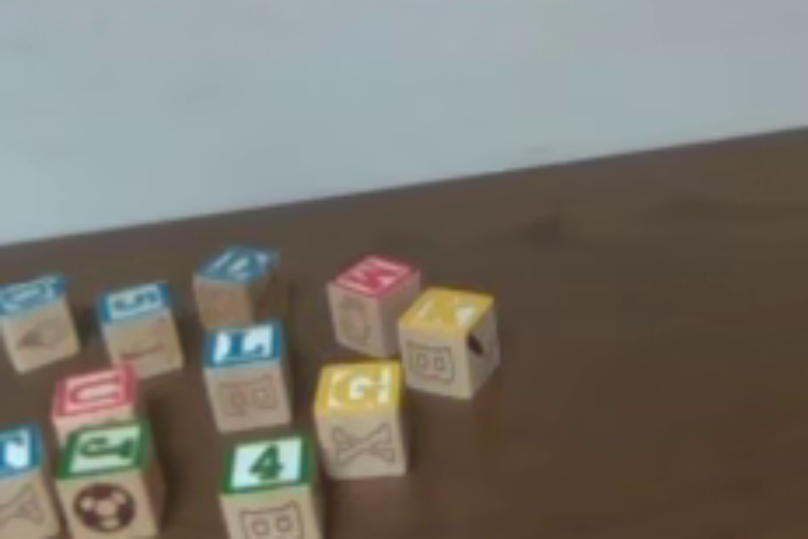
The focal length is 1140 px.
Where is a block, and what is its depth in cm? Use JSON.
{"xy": [271, 491], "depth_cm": 36.9}
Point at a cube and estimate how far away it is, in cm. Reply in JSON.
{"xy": [8, 505], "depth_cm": 39.7}
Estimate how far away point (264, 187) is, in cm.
64.0
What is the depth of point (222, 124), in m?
0.621
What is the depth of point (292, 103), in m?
0.619
